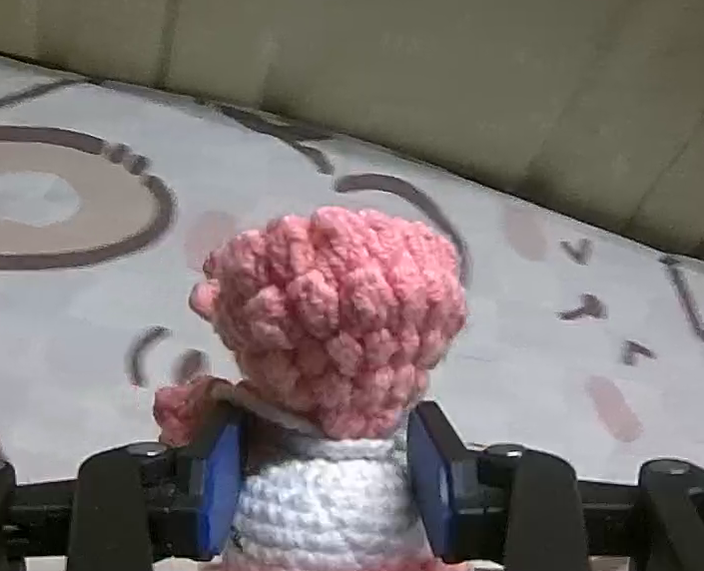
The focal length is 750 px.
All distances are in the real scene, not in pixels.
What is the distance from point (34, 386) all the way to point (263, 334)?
246mm

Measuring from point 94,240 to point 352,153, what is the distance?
0.590ft

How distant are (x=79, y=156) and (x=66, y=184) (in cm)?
2.3

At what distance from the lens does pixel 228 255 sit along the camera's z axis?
5.24 inches

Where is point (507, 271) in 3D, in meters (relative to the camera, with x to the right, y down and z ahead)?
(0.099, -0.009, 0.465)

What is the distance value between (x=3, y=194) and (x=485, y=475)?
36.6cm

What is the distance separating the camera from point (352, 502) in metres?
0.13

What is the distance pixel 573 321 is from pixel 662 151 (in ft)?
0.44

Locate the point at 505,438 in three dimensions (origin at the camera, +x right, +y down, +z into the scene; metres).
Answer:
(0.083, 0.083, 0.391)

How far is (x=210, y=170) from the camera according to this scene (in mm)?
442

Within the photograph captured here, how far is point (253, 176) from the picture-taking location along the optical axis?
449 millimetres

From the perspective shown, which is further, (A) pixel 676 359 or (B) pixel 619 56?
(A) pixel 676 359

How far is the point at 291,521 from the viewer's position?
12.7 cm

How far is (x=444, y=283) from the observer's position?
13.3 cm

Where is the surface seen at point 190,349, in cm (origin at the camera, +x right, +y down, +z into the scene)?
(-8.1, 3.3, 36.7)

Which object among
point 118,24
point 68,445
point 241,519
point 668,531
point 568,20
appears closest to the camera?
point 668,531

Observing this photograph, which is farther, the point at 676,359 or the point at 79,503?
the point at 676,359

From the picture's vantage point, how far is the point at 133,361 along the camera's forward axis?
0.35 meters

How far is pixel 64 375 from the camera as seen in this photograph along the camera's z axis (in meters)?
0.34

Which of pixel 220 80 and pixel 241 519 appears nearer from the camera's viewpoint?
pixel 241 519

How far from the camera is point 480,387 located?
0.41 metres

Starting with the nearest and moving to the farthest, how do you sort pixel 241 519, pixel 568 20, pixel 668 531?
1. pixel 668 531
2. pixel 241 519
3. pixel 568 20
